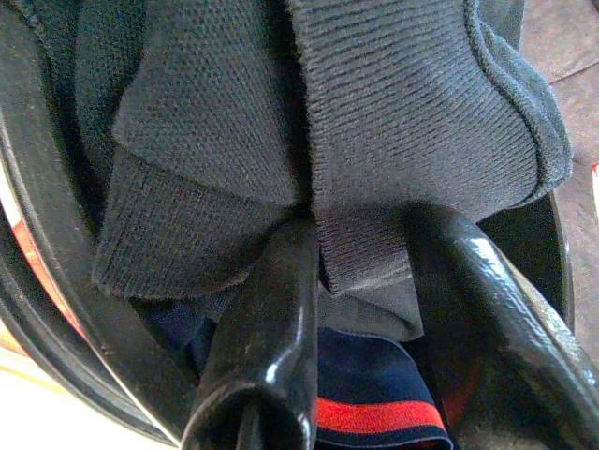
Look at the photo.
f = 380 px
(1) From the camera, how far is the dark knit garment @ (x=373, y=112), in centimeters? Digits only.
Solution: 7.8
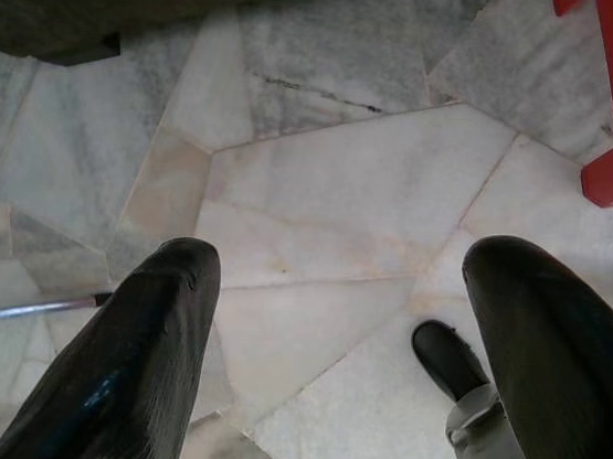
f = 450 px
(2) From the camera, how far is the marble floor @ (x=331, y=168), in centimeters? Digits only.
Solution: 69.1
